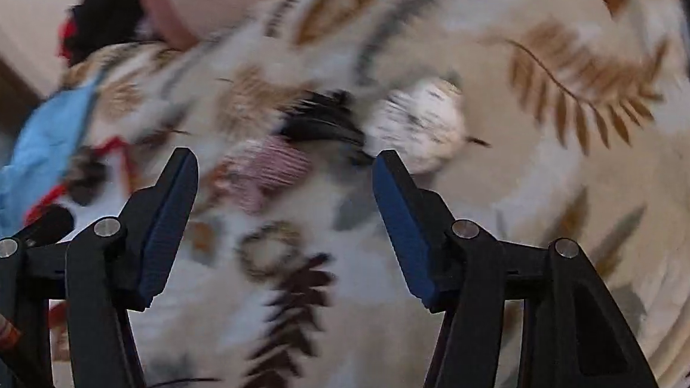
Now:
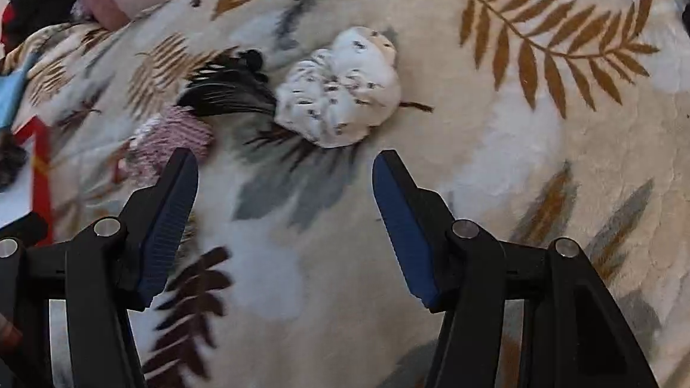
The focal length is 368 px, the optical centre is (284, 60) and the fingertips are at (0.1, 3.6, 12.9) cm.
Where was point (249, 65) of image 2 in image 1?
[339, 102]
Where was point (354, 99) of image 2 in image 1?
[430, 136]
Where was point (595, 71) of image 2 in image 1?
[613, 116]
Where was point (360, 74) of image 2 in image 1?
[434, 116]
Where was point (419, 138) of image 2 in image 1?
[478, 168]
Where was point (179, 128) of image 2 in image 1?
[281, 156]
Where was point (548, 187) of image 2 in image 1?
[569, 207]
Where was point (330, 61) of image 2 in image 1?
[409, 104]
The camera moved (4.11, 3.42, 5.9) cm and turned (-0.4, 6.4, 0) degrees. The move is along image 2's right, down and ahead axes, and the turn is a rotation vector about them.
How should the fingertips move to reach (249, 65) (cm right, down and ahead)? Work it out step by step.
Same point in image 1: (339, 102)
Lens distortion: small
With the camera's turn undone = (339, 102) rotated by (0.4, -6.4, 0) degrees = (297, 99)
Disparity in x = 297 - 249 = 48 px
Pixels from centre = 297 - 284 = 13 px
Depth = (focal length * move right - pixels from centre * move ahead) / disparity = (368 * 4.11 - 13 * 5.9) / 48 = (1512.48 - 76.7) / 48 = 1435.78 / 48 = 29.9 cm
Right of the camera = (x - centre x) * depth / focal length = (249 - 284) * 29.9 / 368 = -2.8 cm
Down from the camera = (y - centre y) * depth / focal length = (65 - 60) * 29.9 / 368 = 0.4 cm
From the fingertips = (right, down, depth) - fingertips = (-2.8, 0.4, 29.9) - (0.1, 3.6, 12.9) = (-2.9, -3.2, 17.0) cm
Between the fingers? no
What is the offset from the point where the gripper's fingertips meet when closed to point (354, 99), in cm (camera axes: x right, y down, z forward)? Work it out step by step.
Same point in image 1: (430, 136)
Lens distortion: too large to triangulate
Estimated depth: about 20.7 cm
Right of the camera = (x - centre x) * depth / focal length = (354 - 284) * 20.7 / 368 = 3.9 cm
Down from the camera = (y - centre y) * depth / focal length = (99 - 60) * 20.7 / 368 = 2.2 cm
From the fingertips = (right, down, depth) - fingertips = (3.9, 2.2, 20.7) - (0.1, 3.6, 12.9) = (3.8, -1.4, 7.8) cm
Between the fingers? no
